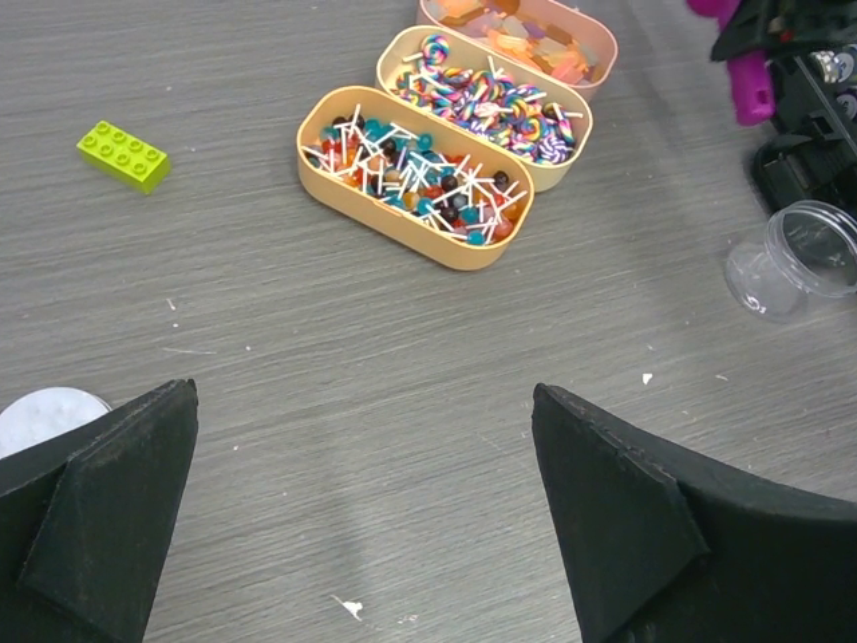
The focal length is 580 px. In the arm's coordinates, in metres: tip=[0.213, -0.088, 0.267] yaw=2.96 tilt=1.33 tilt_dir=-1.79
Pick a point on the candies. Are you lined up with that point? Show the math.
Candies: pixel (415, 172)
Going straight down, the gripper lands at: (320, 522)
Gap right in the picture ≈ 0.066 m
Gap up in the picture ≈ 0.272 m
Picture right, in the arm's axes = (cos(yaw), sin(yaw)) = (cos(2.96), sin(2.96)) = (-0.984, 0.181)
Picture up, in the arm's axes = (-sin(yaw), cos(yaw)) = (-0.181, -0.984)
Move = gap right · picture right + gap up · picture up = 0.066 · (-0.984, 0.181) + 0.272 · (-0.181, -0.984) = (-0.114, -0.256) m
New position = tip + move = (0.213, -0.088) + (-0.114, -0.256) = (0.099, -0.344) m
Length of the move = √((-0.114)² + (-0.256)²) = 0.280 m
Lined up (within 0.02 m)? 0.280 ≥ 0.02, so no
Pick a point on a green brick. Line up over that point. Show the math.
Green brick: pixel (123, 154)
Going straight down, the gripper lands at: (320, 522)
Gap right in the picture ≈ -0.167 m
Gap up in the picture ≈ 0.270 m
Picture right, in the arm's axes = (cos(yaw), sin(yaw)) = (cos(2.96), sin(2.96)) = (-0.984, 0.181)
Picture up, in the arm's axes = (-sin(yaw), cos(yaw)) = (-0.181, -0.984)
Move = gap right · picture right + gap up · picture up = -0.167 · (-0.984, 0.181) + 0.270 · (-0.181, -0.984) = (0.115, -0.296) m
New position = tip + move = (0.213, -0.088) + (0.115, -0.296) = (0.328, -0.384) m
Length of the move = √(0.115² + (-0.296)²) = 0.318 m
Lined up to begin with (within 0.02 m)? 0.318 ≥ 0.02, so no
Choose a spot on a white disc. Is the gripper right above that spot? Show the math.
White disc: pixel (40, 419)
Going straight down, the gripper lands at: (320, 522)
Gap right in the picture ≈ -0.186 m
Gap up in the picture ≈ 0.060 m
Picture right, in the arm's axes = (cos(yaw), sin(yaw)) = (cos(2.96), sin(2.96)) = (-0.984, 0.181)
Picture up, in the arm's axes = (-sin(yaw), cos(yaw)) = (-0.181, -0.984)
Move = gap right · picture right + gap up · picture up = -0.186 · (-0.984, 0.181) + 0.060 · (-0.181, -0.984) = (0.172, -0.093) m
New position = tip + move = (0.213, -0.088) + (0.172, -0.093) = (0.385, -0.181) m
Length of the move = √(0.172² + (-0.093)²) = 0.196 m
Lined up (within 0.02 m)? 0.196 ≥ 0.02, so no
